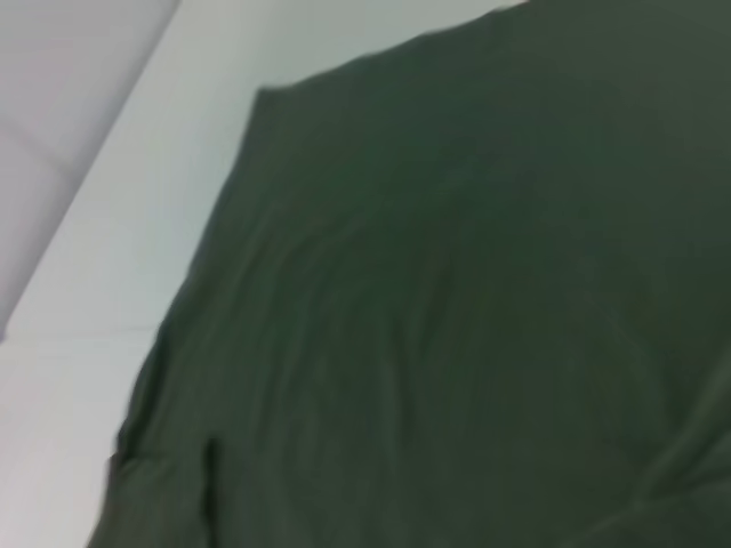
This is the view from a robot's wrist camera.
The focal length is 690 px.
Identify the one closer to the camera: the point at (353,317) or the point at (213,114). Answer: The point at (353,317)
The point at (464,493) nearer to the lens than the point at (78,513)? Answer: Yes
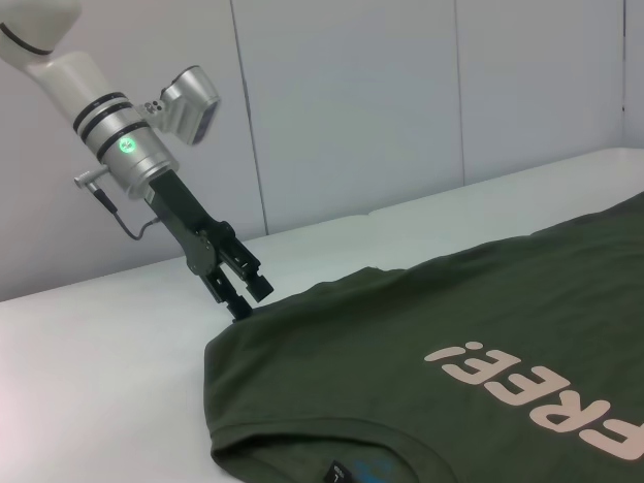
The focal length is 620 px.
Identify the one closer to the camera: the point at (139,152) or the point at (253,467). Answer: The point at (253,467)
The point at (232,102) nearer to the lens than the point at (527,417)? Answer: No
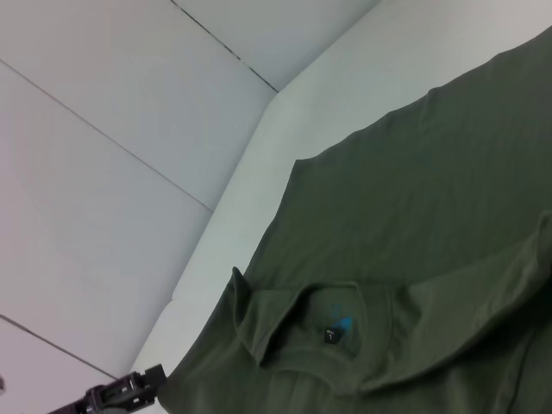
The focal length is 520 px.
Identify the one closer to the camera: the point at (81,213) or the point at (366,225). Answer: The point at (366,225)
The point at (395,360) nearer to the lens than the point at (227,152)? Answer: Yes
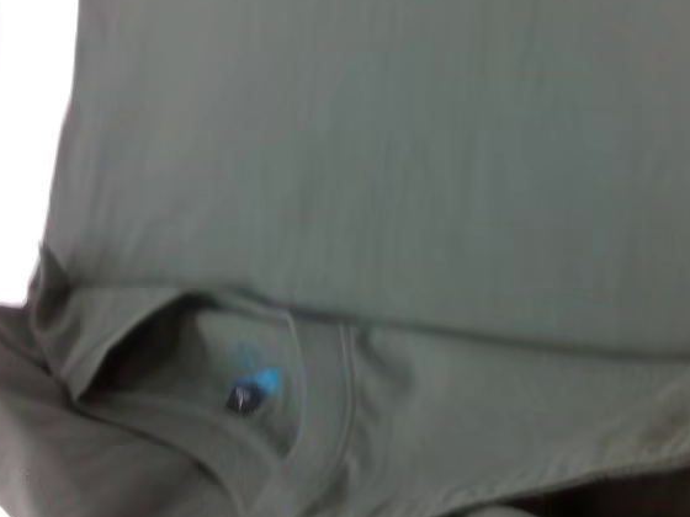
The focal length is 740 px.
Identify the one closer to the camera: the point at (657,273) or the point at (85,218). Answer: The point at (657,273)
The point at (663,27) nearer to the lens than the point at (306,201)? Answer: Yes
